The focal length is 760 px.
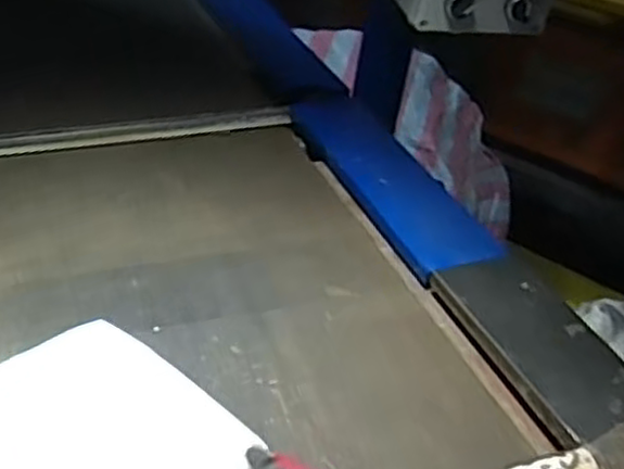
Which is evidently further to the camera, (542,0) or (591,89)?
(591,89)

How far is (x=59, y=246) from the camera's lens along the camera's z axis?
830mm

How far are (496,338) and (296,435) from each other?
22.1cm

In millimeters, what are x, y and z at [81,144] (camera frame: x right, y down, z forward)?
(-321, -125, 1020)

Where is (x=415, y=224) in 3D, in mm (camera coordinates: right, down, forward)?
(118, -14, 923)

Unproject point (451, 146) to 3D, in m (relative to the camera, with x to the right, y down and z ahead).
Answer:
(0.317, -0.207, 1.811)

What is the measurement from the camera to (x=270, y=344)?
0.766 meters

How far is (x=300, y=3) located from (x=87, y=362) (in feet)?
4.543

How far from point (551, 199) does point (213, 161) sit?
1243mm

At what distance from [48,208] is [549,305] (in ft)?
1.862

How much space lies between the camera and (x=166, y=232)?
0.883 meters

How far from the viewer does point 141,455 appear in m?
0.539

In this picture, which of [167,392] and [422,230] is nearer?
[167,392]

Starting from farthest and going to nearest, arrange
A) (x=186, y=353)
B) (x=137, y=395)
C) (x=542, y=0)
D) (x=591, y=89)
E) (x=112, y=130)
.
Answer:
(x=591, y=89) > (x=112, y=130) > (x=542, y=0) > (x=186, y=353) > (x=137, y=395)

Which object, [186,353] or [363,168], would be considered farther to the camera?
[363,168]

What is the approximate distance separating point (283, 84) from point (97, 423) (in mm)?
747

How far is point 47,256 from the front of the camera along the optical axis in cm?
81.5

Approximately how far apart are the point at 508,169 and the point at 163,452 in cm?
164.5

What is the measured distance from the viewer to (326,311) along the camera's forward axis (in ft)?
2.697

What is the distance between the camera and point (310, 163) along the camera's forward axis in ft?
3.464

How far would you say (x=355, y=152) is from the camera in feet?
3.359

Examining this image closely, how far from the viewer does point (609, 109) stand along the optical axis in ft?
6.821

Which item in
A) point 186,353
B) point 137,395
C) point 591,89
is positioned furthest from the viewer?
point 591,89
